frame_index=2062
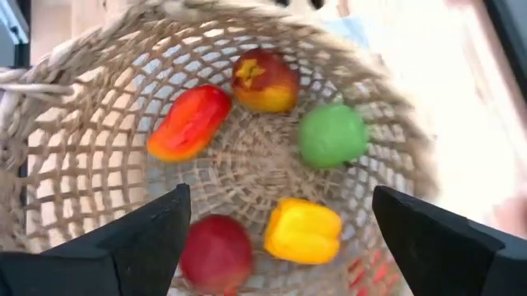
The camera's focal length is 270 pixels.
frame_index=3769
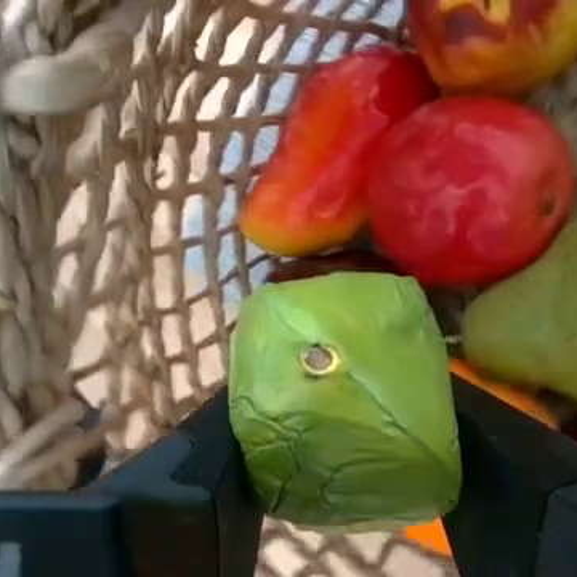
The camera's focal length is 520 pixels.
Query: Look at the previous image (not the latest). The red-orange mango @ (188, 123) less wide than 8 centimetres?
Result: yes
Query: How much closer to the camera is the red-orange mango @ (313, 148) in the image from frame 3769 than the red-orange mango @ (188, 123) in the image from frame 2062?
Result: 6.1 centimetres
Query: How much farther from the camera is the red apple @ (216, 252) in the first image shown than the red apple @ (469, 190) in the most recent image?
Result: 6.6 centimetres
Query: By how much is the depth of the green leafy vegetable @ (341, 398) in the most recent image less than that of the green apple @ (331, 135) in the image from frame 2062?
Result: 22.2 centimetres
